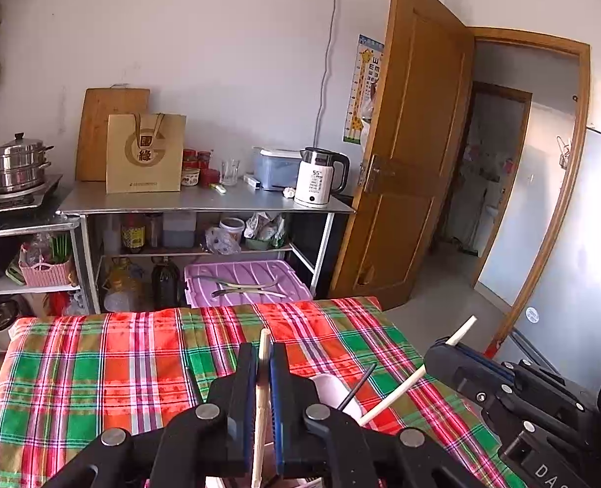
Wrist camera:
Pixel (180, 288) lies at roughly 146 centimeters from the camera.
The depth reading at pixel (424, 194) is 166 centimeters.
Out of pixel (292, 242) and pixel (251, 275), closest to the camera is pixel (251, 275).
